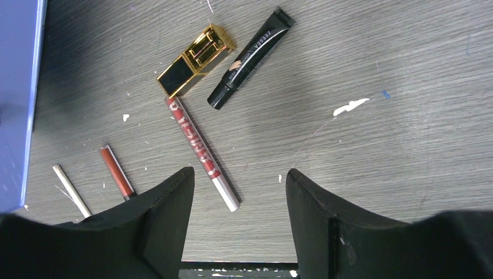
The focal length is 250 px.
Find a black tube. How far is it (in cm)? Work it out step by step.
Location: (276, 26)
Opposite edges: (210, 104), (286, 14)
Size in pixels = sqrt((286 - 210)^2 + (104 - 14)^2) = 118 px
Actual size: about 9.6 cm
Distance = focal length * actual size / size in pixels = 250 * 9.6 / 118 = 20.3 cm
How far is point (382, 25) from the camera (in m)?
0.182
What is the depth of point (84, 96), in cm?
29.6
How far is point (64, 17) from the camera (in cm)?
27.3
